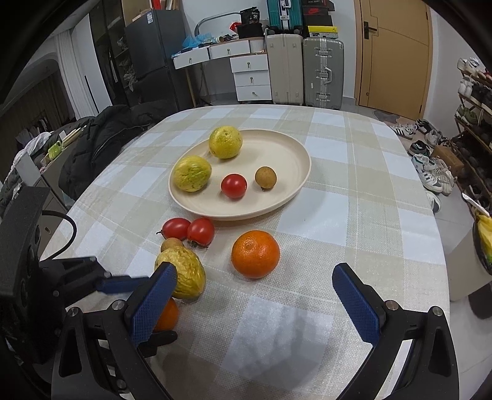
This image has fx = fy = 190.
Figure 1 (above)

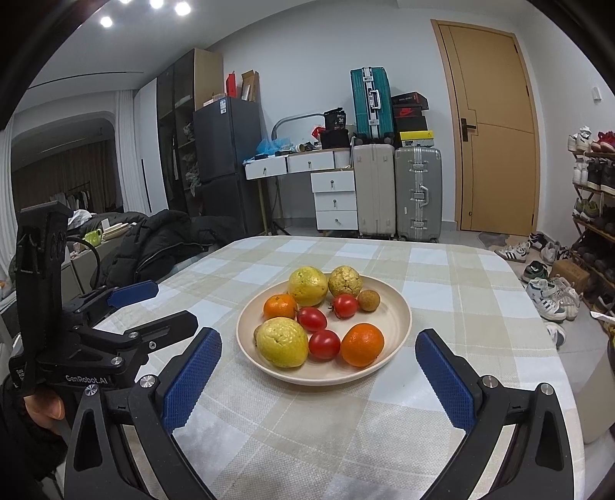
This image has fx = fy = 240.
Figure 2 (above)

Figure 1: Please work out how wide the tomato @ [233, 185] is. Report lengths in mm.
33 mm

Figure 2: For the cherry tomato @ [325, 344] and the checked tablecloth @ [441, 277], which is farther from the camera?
the checked tablecloth

